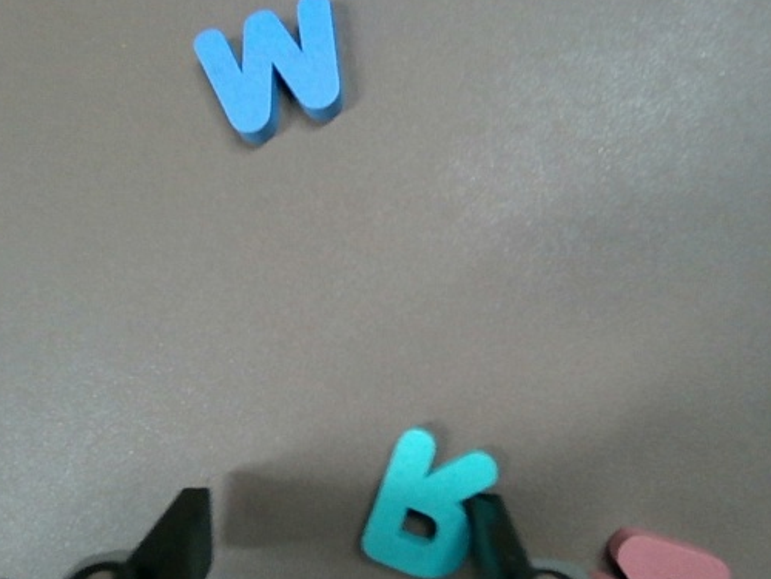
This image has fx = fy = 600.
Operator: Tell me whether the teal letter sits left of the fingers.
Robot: No.
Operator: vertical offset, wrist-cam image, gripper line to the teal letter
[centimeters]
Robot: Up by 1.6 cm.
